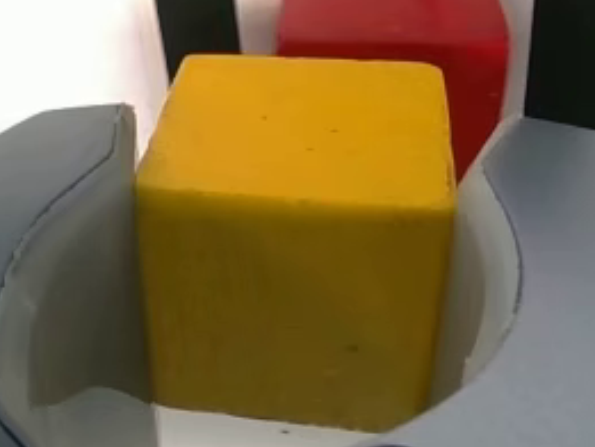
Give me the depth of pixel <575, 87>. 0.206 meters
Give me the range from the camera to pixel <434, 436>. 0.066 meters
From this vantage point, how far off is pixel <324, 404>? 0.123 meters
Please tell me the depth of pixel <466, 441> as seen from the camera. 0.066 meters
Give the depth of pixel <381, 391> relative to the camera. 0.121 meters
Give the depth of pixel <539, 67> relative to the camera. 0.203 meters
Please verify whether the lens is less than 0.053 meters from pixel <322, 288>. nope
